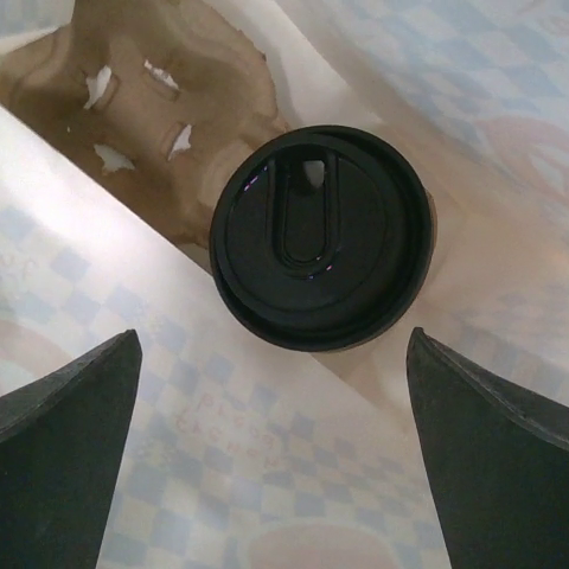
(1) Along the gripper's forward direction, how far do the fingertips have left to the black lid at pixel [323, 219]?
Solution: Estimated 5.3cm.
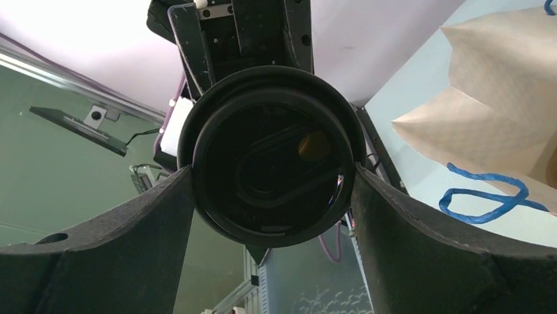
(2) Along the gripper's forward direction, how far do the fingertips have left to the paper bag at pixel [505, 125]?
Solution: Estimated 16.1cm.
